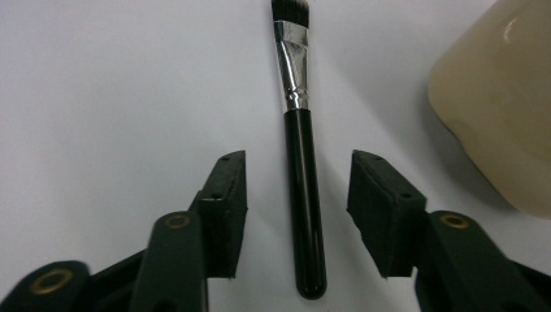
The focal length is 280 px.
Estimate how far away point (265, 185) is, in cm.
12.1
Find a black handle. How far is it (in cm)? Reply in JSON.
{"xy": [308, 256], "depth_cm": 10.7}
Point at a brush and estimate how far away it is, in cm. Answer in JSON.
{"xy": [311, 225], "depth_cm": 11.0}
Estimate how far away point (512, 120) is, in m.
0.094
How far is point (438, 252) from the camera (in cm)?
6.0
